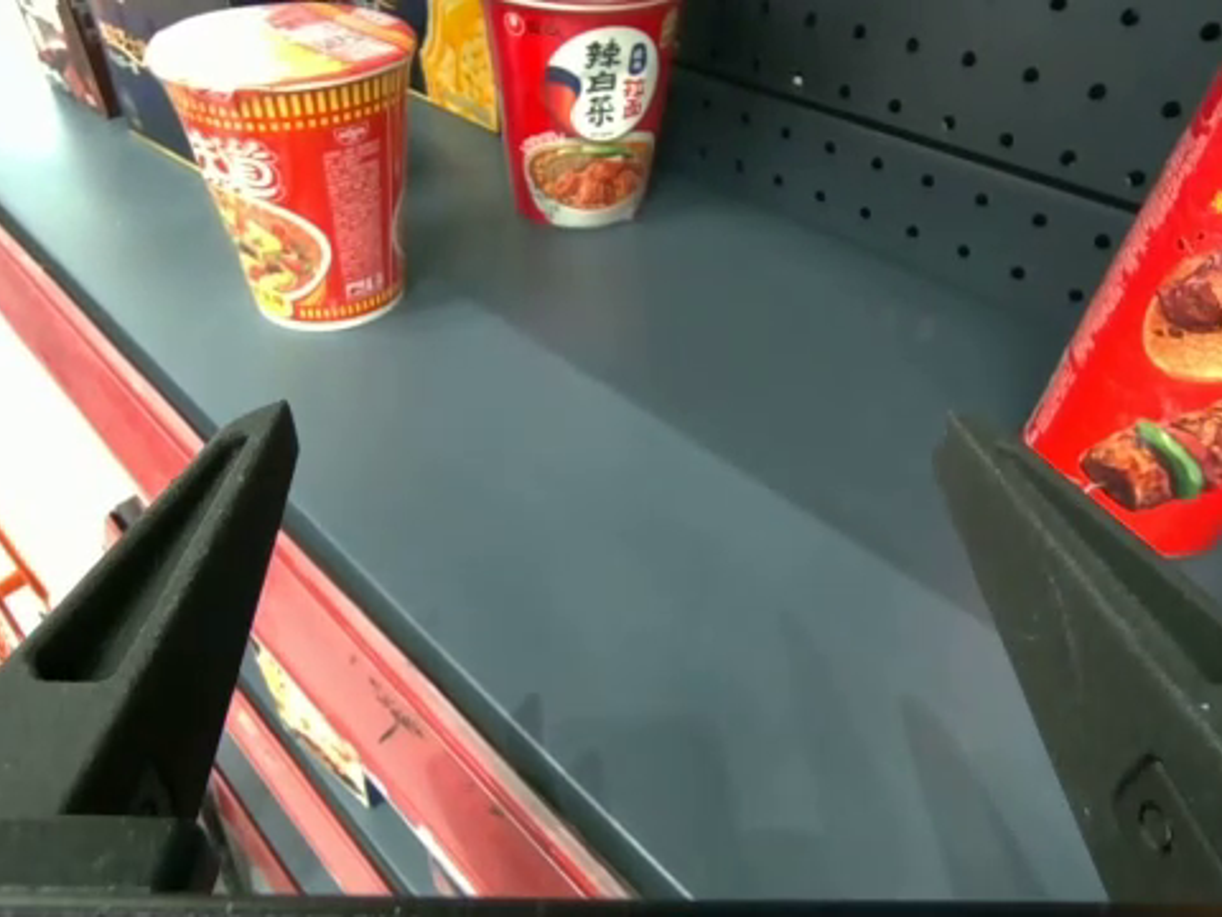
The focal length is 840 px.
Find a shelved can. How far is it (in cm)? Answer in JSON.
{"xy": [579, 49], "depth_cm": 37.0}
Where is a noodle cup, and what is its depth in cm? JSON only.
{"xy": [286, 75], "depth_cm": 29.6}
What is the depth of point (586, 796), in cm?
22.0
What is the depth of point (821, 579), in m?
0.272
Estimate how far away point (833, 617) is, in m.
0.262
